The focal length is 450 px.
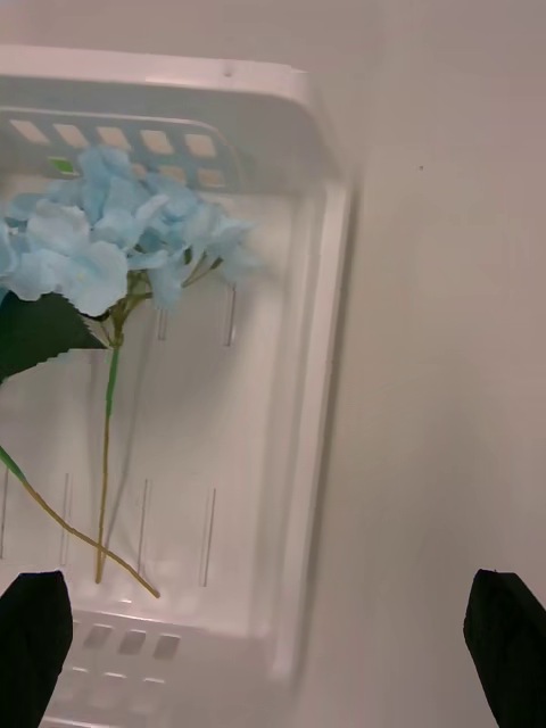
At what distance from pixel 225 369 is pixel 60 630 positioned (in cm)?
23.3

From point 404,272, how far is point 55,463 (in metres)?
0.292

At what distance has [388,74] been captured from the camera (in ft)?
1.032

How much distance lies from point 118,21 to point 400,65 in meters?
0.209

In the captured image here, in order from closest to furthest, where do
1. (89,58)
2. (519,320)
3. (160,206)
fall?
(89,58)
(160,206)
(519,320)

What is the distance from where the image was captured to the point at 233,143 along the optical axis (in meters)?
0.250

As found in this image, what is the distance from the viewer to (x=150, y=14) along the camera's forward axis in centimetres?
32.4

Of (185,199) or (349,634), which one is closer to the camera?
(185,199)

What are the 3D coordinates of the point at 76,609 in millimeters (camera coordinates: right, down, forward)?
(-146, 185, 333)

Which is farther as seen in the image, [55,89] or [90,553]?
[90,553]

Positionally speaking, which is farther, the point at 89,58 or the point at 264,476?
the point at 264,476

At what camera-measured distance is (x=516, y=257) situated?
1.029 feet

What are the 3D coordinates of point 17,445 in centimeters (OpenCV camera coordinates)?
(-18.9, 6.1, 33.2)

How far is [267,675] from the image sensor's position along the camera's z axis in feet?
0.955

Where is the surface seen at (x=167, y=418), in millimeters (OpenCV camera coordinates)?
(-75, 39, 325)

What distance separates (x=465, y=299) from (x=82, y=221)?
10.02 inches

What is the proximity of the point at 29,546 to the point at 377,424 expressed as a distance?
0.277 meters

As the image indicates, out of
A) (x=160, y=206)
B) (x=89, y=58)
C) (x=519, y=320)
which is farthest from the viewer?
(x=519, y=320)

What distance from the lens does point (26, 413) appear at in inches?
13.02

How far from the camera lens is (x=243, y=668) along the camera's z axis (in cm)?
29.5

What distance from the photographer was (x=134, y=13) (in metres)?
0.325

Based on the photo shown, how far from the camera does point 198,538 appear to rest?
1.071ft

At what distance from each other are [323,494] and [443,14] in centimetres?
35.3
